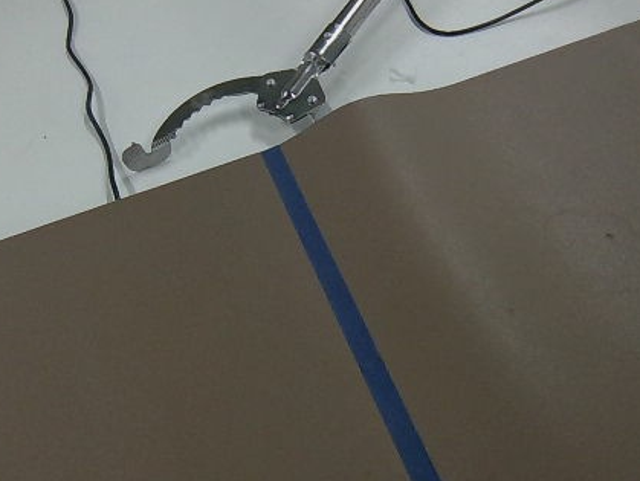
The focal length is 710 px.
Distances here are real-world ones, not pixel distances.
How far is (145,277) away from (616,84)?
254 millimetres

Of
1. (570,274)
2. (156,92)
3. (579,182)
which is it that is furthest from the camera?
(156,92)

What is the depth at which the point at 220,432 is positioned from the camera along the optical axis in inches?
11.03

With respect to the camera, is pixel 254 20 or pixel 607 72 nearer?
pixel 607 72

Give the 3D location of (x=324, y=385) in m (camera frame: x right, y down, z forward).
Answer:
(0.002, 0.059, 0.287)

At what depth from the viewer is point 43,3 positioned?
64.5 cm

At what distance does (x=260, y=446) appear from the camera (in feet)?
0.902

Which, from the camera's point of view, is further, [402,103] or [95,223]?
[402,103]

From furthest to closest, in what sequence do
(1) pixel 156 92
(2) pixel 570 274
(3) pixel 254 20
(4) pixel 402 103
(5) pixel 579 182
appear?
(3) pixel 254 20 → (1) pixel 156 92 → (4) pixel 402 103 → (5) pixel 579 182 → (2) pixel 570 274

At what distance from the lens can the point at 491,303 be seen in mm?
302

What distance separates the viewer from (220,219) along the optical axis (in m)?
0.344

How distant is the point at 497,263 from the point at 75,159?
1.125 feet

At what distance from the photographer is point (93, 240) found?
1.129 feet

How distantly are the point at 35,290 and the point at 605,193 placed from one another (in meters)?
0.268

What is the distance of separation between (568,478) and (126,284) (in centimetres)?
20.6

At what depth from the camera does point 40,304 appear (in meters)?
0.326

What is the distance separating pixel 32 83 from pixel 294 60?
21.2cm

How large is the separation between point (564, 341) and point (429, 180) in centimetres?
10.1

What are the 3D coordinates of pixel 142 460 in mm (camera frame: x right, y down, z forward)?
(-70, 87, 277)

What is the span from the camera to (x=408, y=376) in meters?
0.286

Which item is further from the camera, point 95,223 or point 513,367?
point 95,223

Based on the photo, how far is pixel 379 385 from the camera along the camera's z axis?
28.5 centimetres

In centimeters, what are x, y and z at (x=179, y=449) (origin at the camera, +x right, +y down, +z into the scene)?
(-5.6, 8.3, 27.8)
